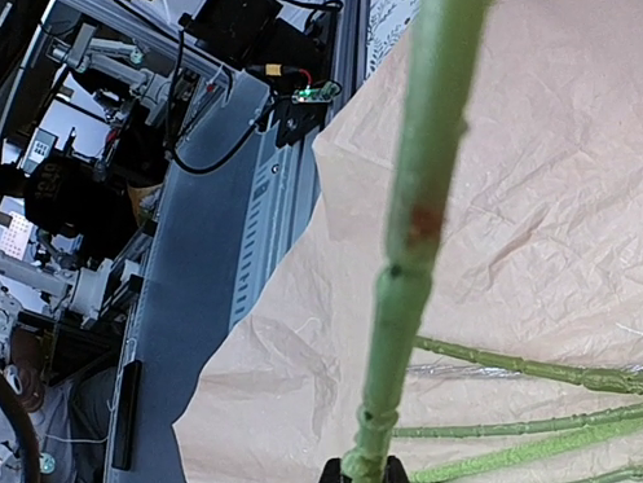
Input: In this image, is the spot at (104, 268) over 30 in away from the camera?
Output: Yes.
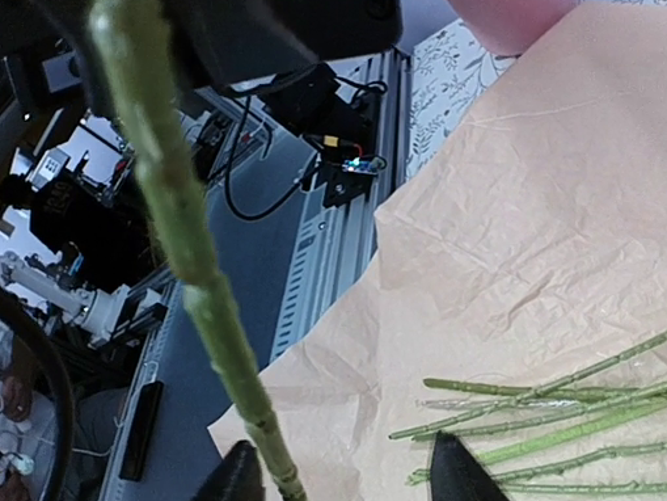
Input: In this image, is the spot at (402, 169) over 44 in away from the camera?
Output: No.
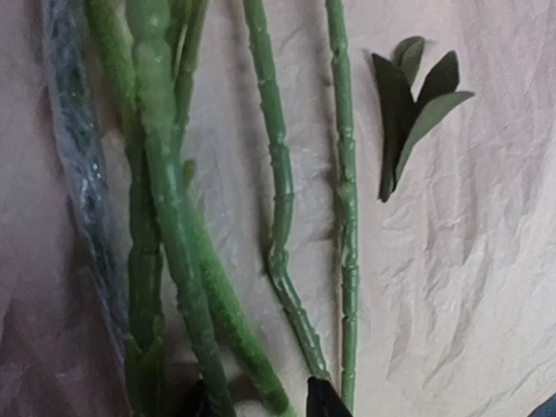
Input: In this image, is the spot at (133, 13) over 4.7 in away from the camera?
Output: No.
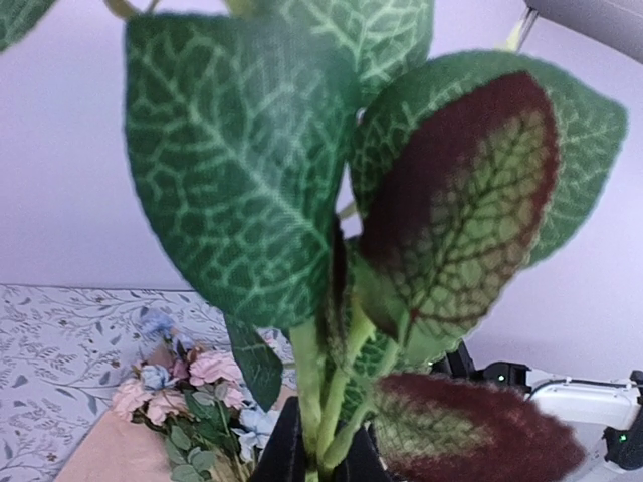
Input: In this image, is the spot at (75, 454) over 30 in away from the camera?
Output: No.
